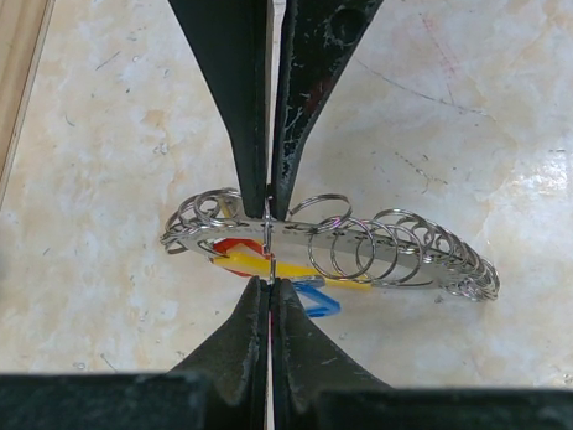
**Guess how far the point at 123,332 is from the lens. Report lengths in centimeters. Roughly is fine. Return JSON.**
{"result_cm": 30}

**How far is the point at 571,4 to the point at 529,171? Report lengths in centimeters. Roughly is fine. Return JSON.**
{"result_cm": 9}

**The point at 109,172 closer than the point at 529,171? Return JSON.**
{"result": false}

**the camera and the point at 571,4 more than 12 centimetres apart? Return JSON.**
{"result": true}

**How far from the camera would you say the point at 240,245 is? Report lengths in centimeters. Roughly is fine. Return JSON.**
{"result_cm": 18}

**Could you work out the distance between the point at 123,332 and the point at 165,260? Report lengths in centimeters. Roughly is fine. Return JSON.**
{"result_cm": 5}

